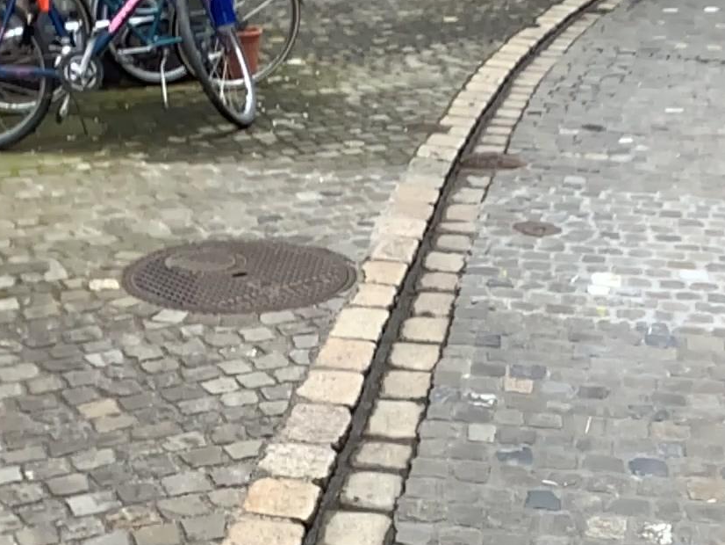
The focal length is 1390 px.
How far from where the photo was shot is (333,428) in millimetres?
3380

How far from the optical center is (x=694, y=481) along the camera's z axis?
323cm

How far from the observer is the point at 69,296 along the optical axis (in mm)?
4303

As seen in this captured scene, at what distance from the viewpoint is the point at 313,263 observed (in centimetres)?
455

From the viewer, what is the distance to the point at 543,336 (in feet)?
13.4

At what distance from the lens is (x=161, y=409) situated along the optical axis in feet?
11.4
